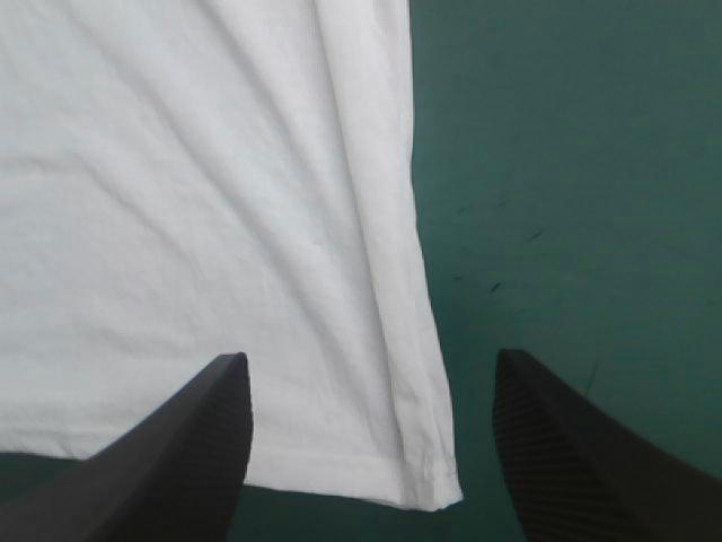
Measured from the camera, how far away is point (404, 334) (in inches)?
11.06

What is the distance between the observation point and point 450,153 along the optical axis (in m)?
0.290

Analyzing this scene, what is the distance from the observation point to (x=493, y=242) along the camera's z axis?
28.7 cm

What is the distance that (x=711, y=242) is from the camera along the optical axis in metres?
0.276

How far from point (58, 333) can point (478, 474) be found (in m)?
0.235

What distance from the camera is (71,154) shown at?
0.307 m

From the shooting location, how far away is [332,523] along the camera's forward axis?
0.948 ft

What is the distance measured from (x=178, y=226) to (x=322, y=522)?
172 millimetres

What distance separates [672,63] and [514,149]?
0.284 feet

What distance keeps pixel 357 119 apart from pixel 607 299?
0.512 feet

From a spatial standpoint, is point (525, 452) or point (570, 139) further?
point (570, 139)

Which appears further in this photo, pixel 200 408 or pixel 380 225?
pixel 380 225

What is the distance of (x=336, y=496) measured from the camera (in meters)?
0.290

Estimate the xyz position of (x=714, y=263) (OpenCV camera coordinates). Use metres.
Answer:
(0.174, 0.009, 0.276)

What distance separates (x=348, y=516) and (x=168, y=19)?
0.279 m

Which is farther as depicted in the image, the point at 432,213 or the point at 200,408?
the point at 432,213

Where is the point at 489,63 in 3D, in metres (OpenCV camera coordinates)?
(0.067, -0.093, 0.289)

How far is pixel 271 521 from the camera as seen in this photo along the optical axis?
292 millimetres

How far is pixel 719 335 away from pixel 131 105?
0.324 meters

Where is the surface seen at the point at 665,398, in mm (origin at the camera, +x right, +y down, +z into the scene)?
(150, 75, 276)

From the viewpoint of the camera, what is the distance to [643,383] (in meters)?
0.277
